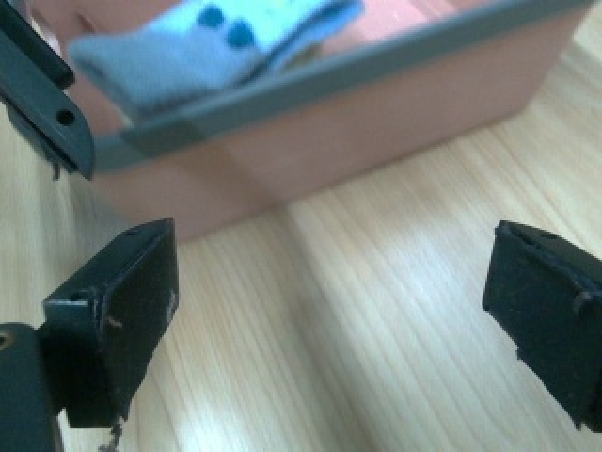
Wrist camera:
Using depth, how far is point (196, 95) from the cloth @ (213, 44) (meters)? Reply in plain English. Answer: The distance of point (196, 95) from the cloth @ (213, 44) is about 0.028 m.
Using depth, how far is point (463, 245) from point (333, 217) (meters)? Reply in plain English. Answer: The distance of point (463, 245) from point (333, 217) is about 0.066 m.
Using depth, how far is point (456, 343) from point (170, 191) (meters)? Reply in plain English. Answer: The distance of point (456, 343) from point (170, 191) is about 0.140 m.
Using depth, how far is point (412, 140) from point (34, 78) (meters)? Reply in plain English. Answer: The distance of point (412, 140) from point (34, 78) is about 0.179 m.
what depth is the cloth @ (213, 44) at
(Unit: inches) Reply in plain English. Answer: From the viewpoint of this photo, the cloth @ (213, 44) is 7.1 in away.
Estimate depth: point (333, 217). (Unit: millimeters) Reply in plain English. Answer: Relative to the camera, point (333, 217) sits at a depth of 216 mm.
